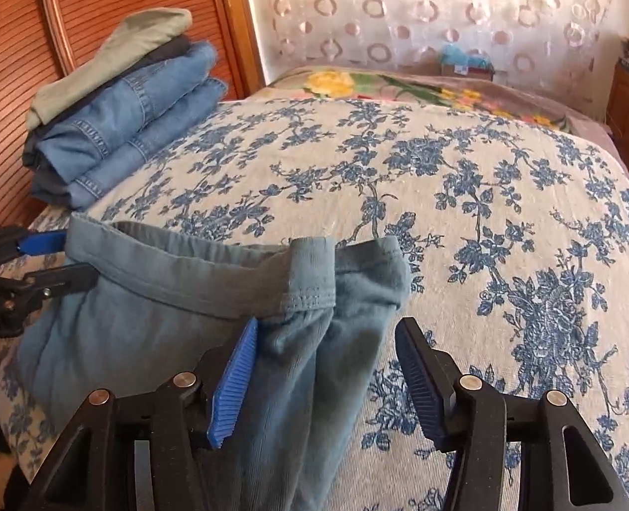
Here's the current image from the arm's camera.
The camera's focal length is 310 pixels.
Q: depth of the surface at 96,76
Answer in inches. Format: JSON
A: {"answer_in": 8.7}
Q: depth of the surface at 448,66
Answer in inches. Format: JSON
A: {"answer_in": 55.1}
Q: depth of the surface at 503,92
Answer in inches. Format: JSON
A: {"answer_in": 35.5}
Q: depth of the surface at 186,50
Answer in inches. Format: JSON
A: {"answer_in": 11.8}
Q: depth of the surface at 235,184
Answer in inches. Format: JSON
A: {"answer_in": 9.7}
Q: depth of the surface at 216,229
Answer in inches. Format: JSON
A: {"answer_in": 8.3}
